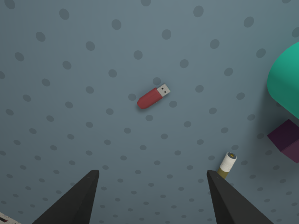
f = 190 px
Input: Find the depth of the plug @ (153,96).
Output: 21.4cm from the camera.
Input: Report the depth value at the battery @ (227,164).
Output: 26.1cm or so.
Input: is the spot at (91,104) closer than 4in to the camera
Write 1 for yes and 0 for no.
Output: 0
